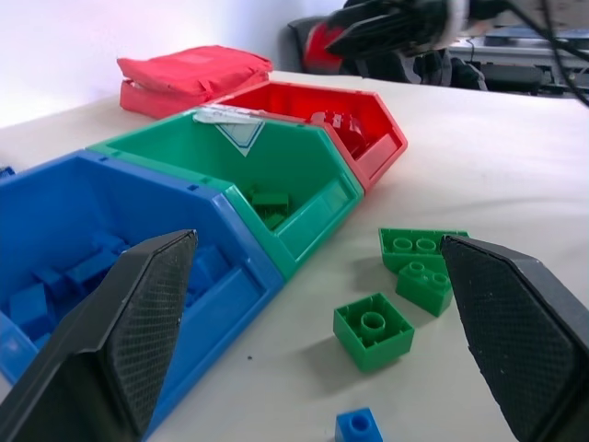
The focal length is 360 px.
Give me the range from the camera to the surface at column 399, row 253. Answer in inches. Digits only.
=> 9.7
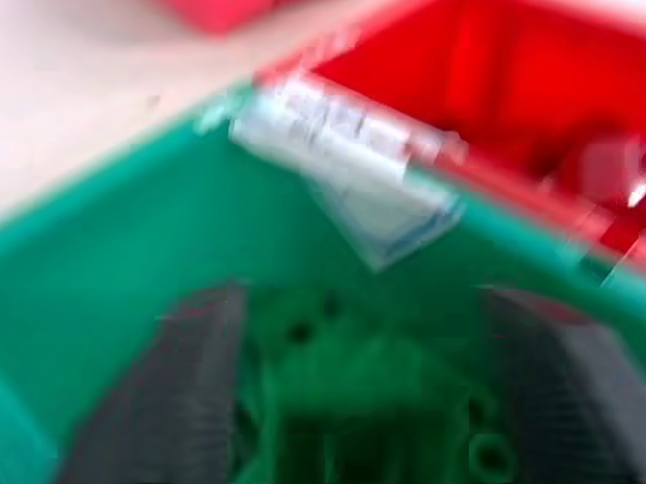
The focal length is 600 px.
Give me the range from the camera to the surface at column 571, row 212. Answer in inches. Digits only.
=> 5.6
